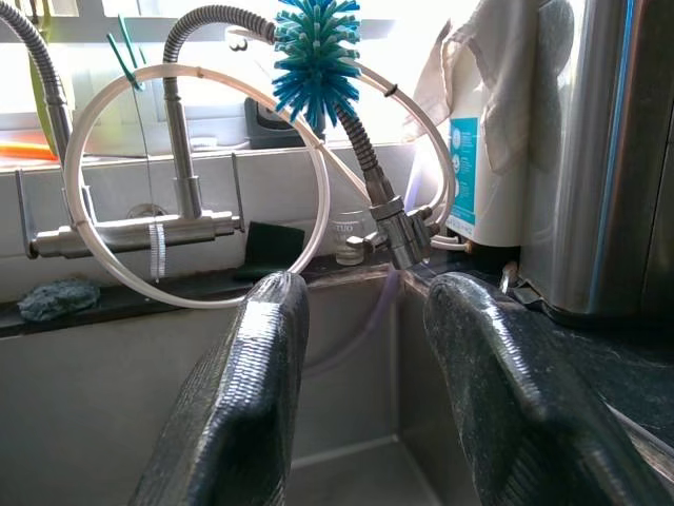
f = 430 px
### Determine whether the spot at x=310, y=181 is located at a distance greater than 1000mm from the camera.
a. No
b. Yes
a

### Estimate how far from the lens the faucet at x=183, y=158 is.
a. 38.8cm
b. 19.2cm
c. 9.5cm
a

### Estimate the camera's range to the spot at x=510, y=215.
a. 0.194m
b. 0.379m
b

